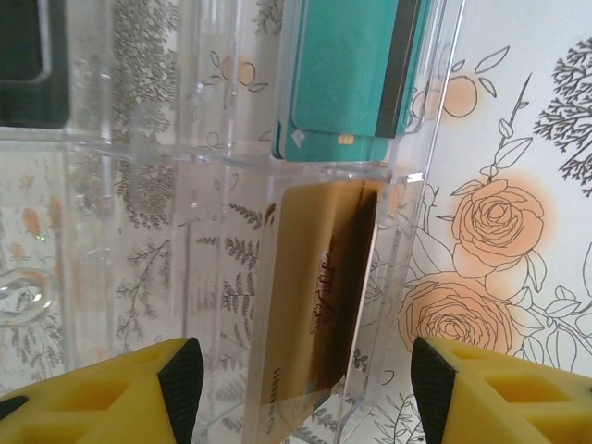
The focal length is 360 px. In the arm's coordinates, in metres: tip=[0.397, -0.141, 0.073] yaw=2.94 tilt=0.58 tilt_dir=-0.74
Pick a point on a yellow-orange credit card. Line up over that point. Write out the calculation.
Yellow-orange credit card: pixel (314, 296)
Spot straight below the gripper: (374, 289)
Gap right in the image ≈ -0.008 m
Gap up in the image ≈ 0.006 m
Image right, in the arm's axes = (cos(yaw), sin(yaw)) = (cos(2.94), sin(2.94)) = (-0.980, 0.200)
Image up, in the arm's axes = (-sin(yaw), cos(yaw)) = (-0.200, -0.980)
Move = gap right × image right + gap up × image up = -0.008 × (-0.980, 0.200) + 0.006 × (-0.200, -0.980) = (0.007, -0.007) m
New position = tip + move = (0.397, -0.141) + (0.007, -0.007) = (0.404, -0.148) m
Length of the move = √(0.007² + (-0.007)²) = 0.010 m
Lined up already (within 0.02 m)? 0.010 < 0.02, so yes
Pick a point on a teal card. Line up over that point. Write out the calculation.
Teal card: pixel (347, 75)
Spot straight below the gripper: (374, 289)
Gap right in the image ≈ 0.004 m
Gap up in the image ≈ 0.071 m
Image right, in the arm's axes = (cos(yaw), sin(yaw)) = (cos(2.94), sin(2.94)) = (-0.980, 0.200)
Image up, in the arm's axes = (-sin(yaw), cos(yaw)) = (-0.200, -0.980)
Move = gap right × image right + gap up × image up = 0.004 × (-0.980, 0.200) + 0.071 × (-0.200, -0.980) = (-0.018, -0.069) m
New position = tip + move = (0.397, -0.141) + (-0.018, -0.069) = (0.379, -0.210) m
Length of the move = √((-0.018)² + (-0.069)²) = 0.071 m
Lined up already (within 0.02 m)? 0.071 ≥ 0.02, so no
